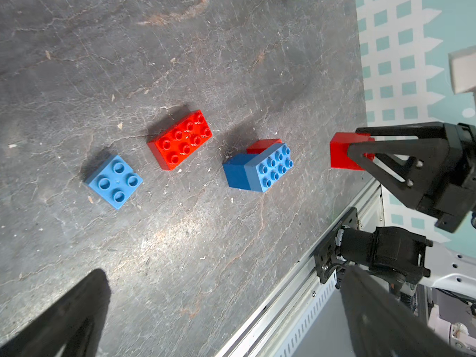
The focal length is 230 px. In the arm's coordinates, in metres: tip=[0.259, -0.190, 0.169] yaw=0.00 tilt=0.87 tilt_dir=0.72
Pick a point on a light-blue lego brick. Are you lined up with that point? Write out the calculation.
Light-blue lego brick: at (114, 181)
Spot straight below the gripper: (110, 220)
Gap right in the picture ~ -0.002 m
Gap up in the picture ~ 0.033 m
Picture right, in the arm's axes = (cos(yaw), sin(yaw)) = (cos(0.00), sin(0.00)) = (1.000, 0.000)
Picture up, in the arm's axes = (-sin(yaw), cos(yaw)) = (0.000, 1.000)
Move = gap right * picture right + gap up * picture up = -0.002 * (1.000, 0.000) + 0.033 * (0.000, 1.000) = (-0.002, 0.033) m
Target = tip + move = (0.259, -0.190) + (-0.002, 0.033) = (0.257, -0.157) m
Distance to move = sqrt((-0.002)**2 + 0.033**2) = 0.033 m
Lined up (within 0.02 m)? 0.033 >= 0.02, so no
